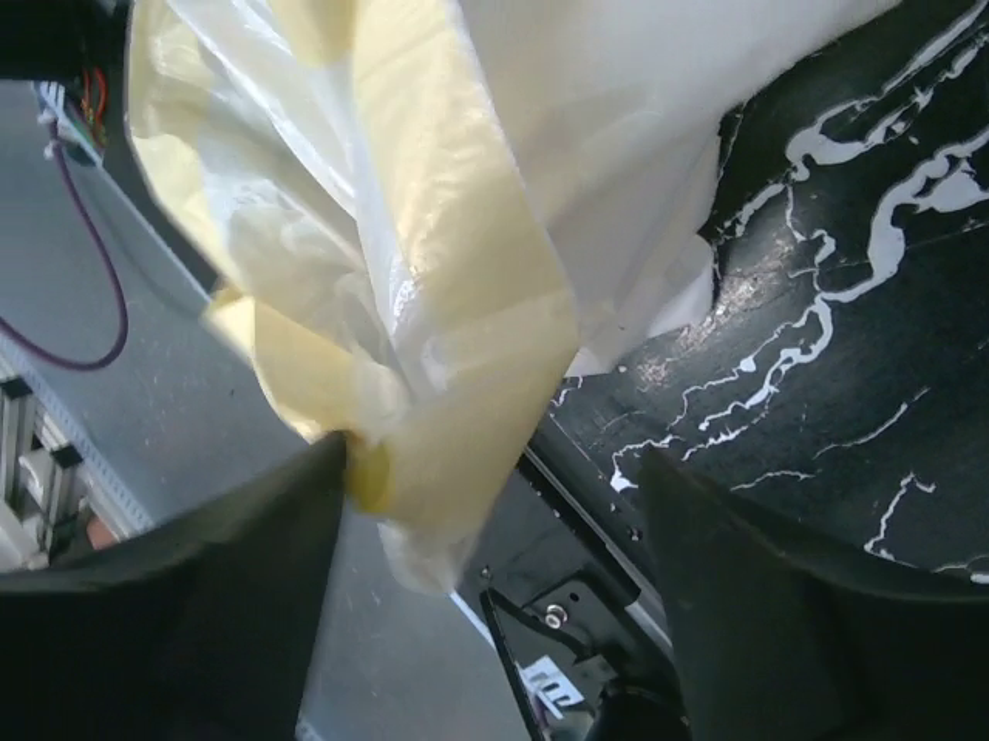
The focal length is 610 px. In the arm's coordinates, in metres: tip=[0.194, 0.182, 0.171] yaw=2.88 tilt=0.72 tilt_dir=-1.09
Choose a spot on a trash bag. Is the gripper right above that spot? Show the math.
Trash bag: at (444, 199)
Going straight down, the gripper lands at: (493, 455)
Gap right in the image: about 0.001 m
Gap up in the image: about 0.062 m
Image right, in the arm's axes = (cos(yaw), sin(yaw)) = (cos(2.88), sin(2.88)) = (-0.966, 0.259)
Image up, in the arm's axes = (-sin(yaw), cos(yaw)) = (-0.259, -0.966)
Move = gap right * image right + gap up * image up = 0.001 * (-0.966, 0.259) + 0.062 * (-0.259, -0.966) = (-0.017, -0.060) m
New position = tip + move = (0.194, 0.182) + (-0.017, -0.060) = (0.177, 0.122) m
Length of the move = sqrt((-0.017)^2 + (-0.060)^2) = 0.062 m
Lined up (within 0.02 m)? 0.062 >= 0.02, so no
